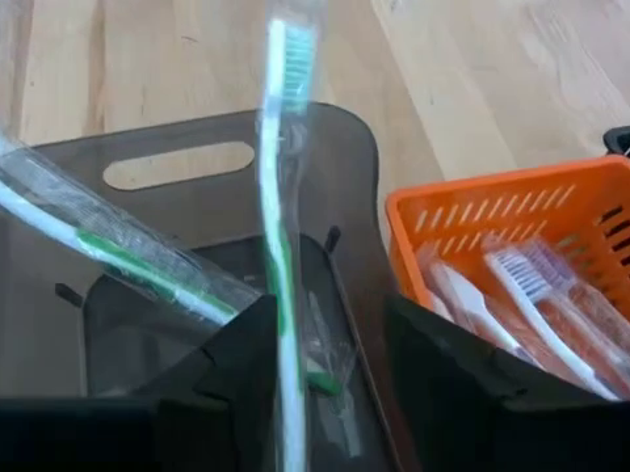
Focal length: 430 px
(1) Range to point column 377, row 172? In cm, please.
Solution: around 24 cm
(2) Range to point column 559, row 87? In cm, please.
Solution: around 29 cm
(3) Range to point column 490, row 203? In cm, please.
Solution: around 19 cm
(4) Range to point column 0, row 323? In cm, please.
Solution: around 18 cm
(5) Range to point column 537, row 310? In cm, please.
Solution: around 18 cm
